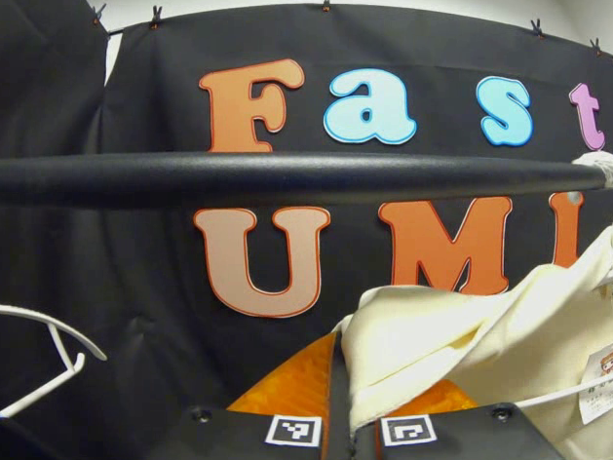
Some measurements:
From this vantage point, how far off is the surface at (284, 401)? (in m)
0.093 m.

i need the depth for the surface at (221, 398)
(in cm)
83.9 cm.

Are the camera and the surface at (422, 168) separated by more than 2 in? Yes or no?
Yes.

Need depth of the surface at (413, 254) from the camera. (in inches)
27.3 in.

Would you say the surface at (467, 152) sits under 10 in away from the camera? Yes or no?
No.

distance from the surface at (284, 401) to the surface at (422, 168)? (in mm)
106 mm.

